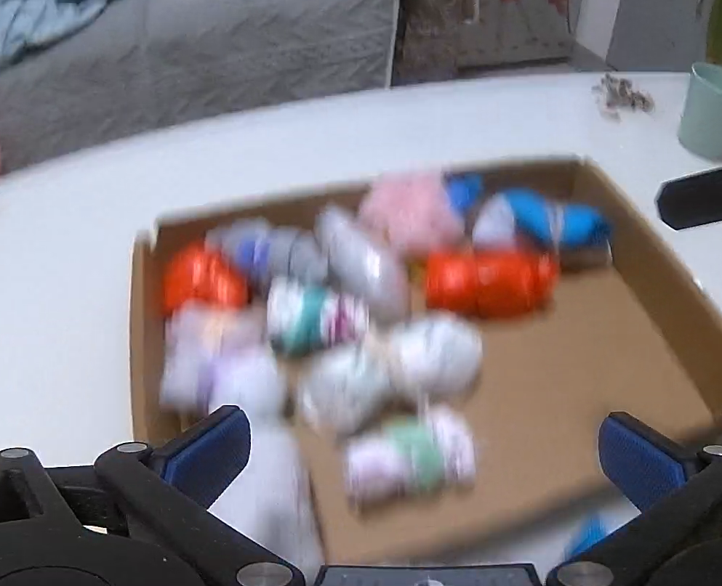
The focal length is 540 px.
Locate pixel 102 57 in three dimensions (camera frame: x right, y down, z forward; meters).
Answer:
(-0.540, -0.471, 0.941)

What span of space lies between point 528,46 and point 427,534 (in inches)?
64.17

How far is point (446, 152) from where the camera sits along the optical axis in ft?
1.499

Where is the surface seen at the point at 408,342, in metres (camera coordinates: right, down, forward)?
(0.024, 0.025, 0.277)

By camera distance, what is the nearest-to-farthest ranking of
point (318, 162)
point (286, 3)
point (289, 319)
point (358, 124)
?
1. point (289, 319)
2. point (318, 162)
3. point (358, 124)
4. point (286, 3)

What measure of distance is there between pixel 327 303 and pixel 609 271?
202 mm

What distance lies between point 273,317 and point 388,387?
78 millimetres

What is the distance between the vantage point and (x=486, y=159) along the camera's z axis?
1.479 feet

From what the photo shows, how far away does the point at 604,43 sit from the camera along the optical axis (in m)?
1.426

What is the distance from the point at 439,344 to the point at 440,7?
1138mm

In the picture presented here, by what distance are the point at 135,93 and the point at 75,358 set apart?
89.2cm

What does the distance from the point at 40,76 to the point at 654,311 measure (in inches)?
44.73

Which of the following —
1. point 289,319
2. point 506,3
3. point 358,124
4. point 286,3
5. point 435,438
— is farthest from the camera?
point 506,3

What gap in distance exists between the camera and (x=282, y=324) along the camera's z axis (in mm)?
295

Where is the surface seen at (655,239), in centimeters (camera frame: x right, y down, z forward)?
(18.9, -3.5, 31.2)

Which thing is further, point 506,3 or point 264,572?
point 506,3

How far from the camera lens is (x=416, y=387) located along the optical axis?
0.887ft

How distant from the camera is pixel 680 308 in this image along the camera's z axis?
0.298 meters

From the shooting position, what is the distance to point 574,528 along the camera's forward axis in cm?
24.2

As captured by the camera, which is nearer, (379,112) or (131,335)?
(131,335)

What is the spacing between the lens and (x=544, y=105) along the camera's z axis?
519 mm

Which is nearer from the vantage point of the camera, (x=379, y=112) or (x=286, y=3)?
(x=379, y=112)

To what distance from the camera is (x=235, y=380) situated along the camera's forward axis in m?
0.261
